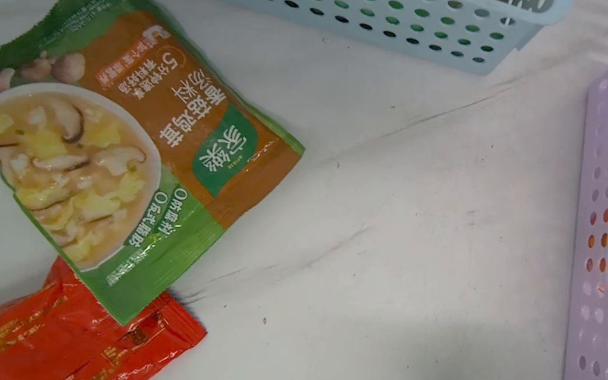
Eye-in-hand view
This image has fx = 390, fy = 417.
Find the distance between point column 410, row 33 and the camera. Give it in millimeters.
227 mm.

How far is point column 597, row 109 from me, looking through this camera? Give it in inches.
9.1 in.

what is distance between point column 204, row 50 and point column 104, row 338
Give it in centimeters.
16.0 cm.

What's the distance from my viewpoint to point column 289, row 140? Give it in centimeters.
24.4 cm.

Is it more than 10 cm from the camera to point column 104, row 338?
Yes.

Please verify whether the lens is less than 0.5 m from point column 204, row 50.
Yes.

